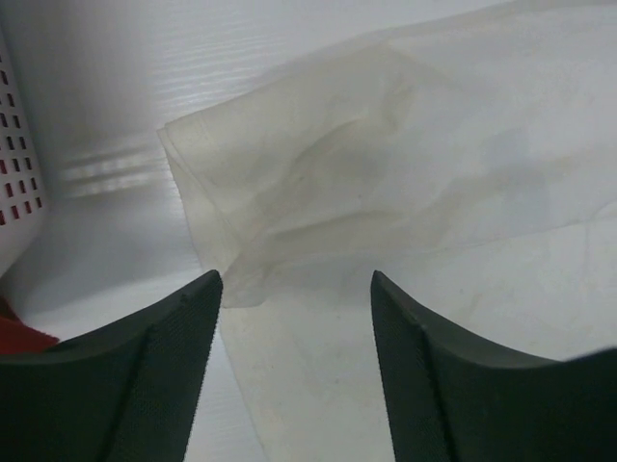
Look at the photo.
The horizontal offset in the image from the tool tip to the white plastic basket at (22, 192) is 13.3 cm left.
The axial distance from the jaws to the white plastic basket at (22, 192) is 4.7 cm.
